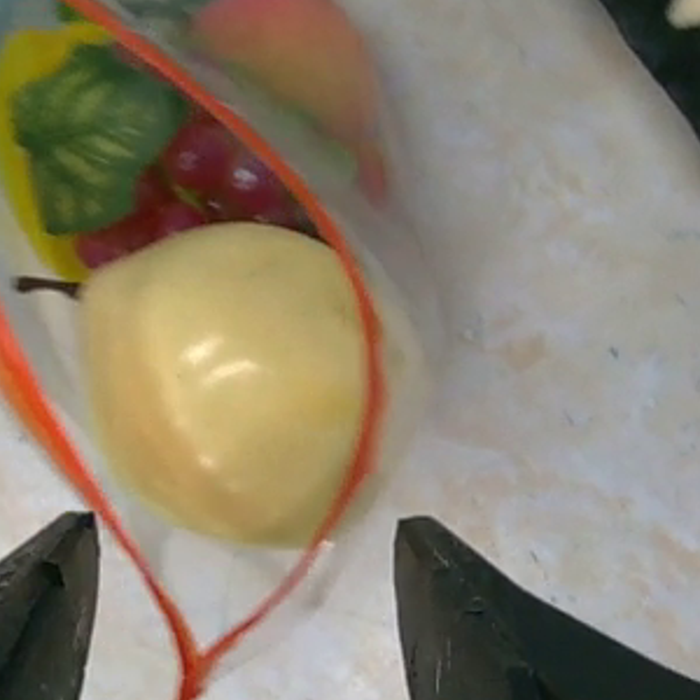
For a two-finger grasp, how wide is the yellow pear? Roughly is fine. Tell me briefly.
0.06 metres wide.

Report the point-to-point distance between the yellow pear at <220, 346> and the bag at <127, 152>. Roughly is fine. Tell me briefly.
roughly 0.08 metres

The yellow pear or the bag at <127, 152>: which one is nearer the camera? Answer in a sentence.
The yellow pear is nearer.

